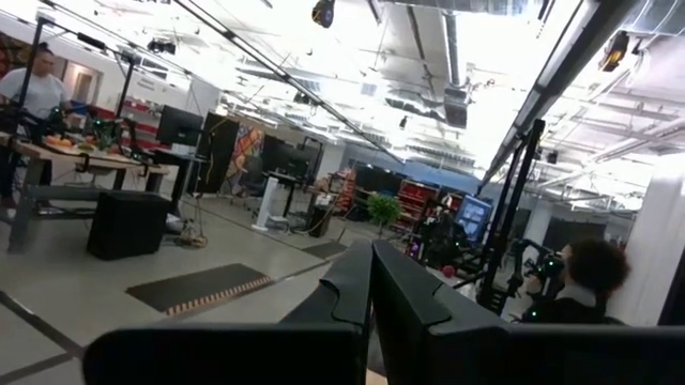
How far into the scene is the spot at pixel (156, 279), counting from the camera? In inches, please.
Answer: ~117.6 in.
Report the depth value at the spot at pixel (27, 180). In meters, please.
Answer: ~2.765 m.
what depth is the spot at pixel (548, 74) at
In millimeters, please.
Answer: ~2199 mm.
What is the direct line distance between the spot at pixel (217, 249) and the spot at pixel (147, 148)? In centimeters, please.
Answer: ~141.6 cm.
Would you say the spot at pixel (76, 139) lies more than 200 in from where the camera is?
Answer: No.
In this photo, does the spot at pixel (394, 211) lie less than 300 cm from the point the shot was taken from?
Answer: Yes.
